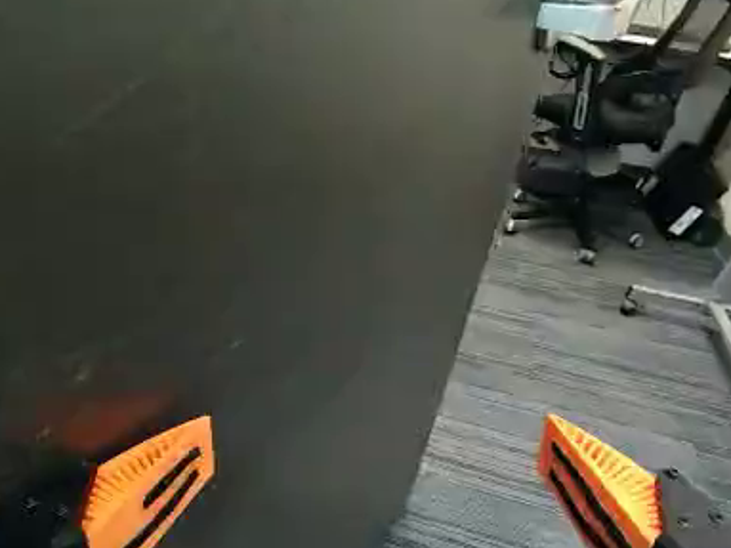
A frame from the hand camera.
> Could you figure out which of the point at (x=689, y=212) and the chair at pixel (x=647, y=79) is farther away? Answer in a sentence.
Of the point at (x=689, y=212) and the chair at pixel (x=647, y=79), the more remote from the camera is the point at (x=689, y=212).
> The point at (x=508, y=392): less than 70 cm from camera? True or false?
false
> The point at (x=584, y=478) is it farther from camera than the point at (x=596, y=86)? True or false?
false
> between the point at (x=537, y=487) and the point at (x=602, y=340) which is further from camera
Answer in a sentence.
Depth comparison of the point at (x=537, y=487) and the point at (x=602, y=340): the farther is the point at (x=602, y=340).
